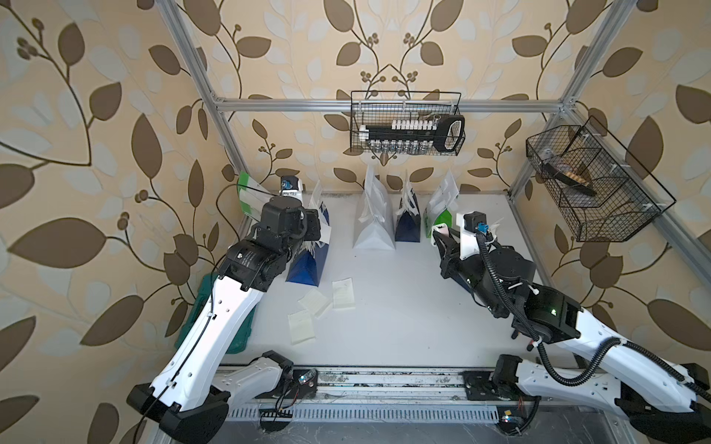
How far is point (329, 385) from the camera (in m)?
0.766
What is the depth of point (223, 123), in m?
0.988
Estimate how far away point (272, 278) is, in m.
0.453
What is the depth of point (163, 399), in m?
0.368
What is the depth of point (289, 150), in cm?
109.7
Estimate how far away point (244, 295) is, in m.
0.413
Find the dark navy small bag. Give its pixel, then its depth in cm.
(411, 201), 97.9 cm
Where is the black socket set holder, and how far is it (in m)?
(445, 133), 0.851 m
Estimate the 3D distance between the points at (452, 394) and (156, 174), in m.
0.985
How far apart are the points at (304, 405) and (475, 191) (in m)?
1.059
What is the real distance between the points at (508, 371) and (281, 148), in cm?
103.5
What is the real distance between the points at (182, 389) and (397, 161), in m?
0.975
